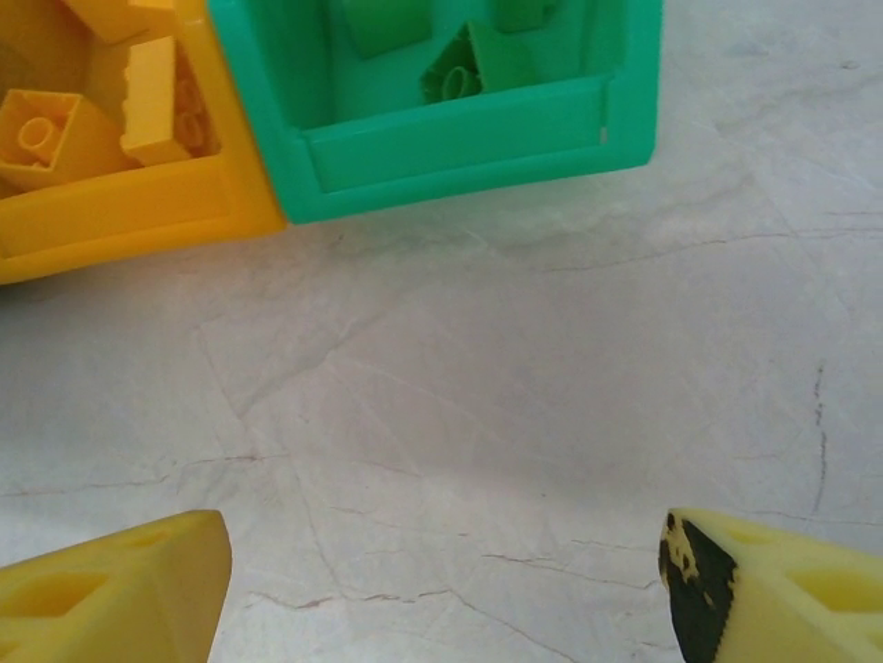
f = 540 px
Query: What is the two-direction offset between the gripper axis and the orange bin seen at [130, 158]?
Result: 12 cm to the left and 4 cm up.
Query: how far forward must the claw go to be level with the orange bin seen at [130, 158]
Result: 15 cm.
